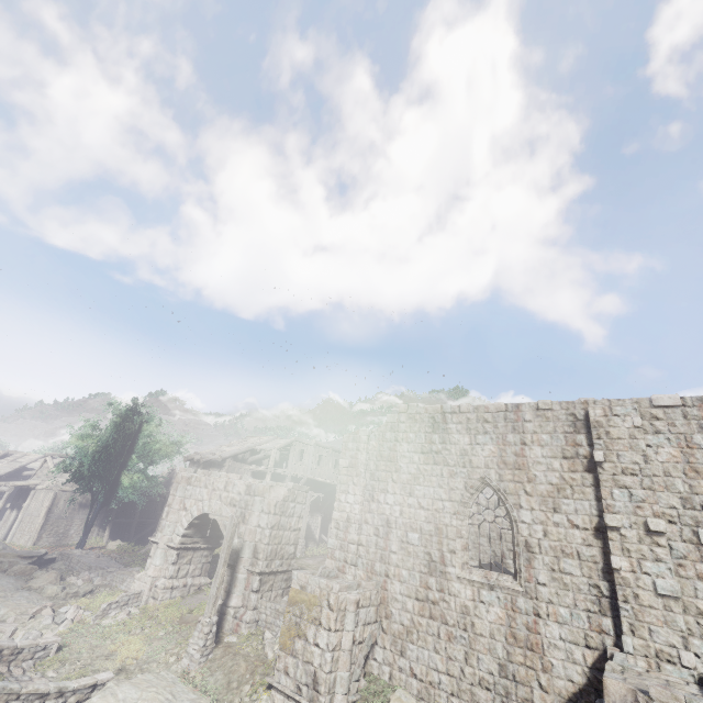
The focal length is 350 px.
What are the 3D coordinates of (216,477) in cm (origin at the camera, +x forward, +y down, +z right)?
(1892, 677, -724)

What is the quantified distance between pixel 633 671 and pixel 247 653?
12.1 metres

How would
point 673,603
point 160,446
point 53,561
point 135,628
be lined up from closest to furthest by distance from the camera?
point 673,603 < point 135,628 < point 53,561 < point 160,446

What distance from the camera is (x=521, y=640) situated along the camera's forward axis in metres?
10.3

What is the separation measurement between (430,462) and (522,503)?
3.49 metres

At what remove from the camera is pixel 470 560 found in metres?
20.2

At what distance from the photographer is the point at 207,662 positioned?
12.8 meters

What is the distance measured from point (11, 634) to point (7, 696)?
7.57 meters

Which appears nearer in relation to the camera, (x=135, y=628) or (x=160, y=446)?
(x=135, y=628)

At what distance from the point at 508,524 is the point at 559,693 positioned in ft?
36.3

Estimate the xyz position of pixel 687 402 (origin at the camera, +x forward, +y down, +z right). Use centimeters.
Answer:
(1059, 154, 1011)

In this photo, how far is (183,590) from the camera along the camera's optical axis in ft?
59.2

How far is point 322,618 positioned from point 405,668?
3396mm

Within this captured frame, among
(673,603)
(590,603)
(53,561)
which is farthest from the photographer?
(53,561)

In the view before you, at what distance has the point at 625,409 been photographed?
1110cm

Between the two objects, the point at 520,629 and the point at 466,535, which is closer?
the point at 520,629

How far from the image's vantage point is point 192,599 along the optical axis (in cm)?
1756

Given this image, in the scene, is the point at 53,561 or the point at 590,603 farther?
the point at 53,561

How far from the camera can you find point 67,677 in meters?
11.8

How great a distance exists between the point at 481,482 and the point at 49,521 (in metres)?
40.6

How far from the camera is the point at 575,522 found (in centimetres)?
1080

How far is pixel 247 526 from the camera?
16391 mm

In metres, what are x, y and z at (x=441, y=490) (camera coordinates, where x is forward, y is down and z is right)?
(13.38, 5.29, 3.41)
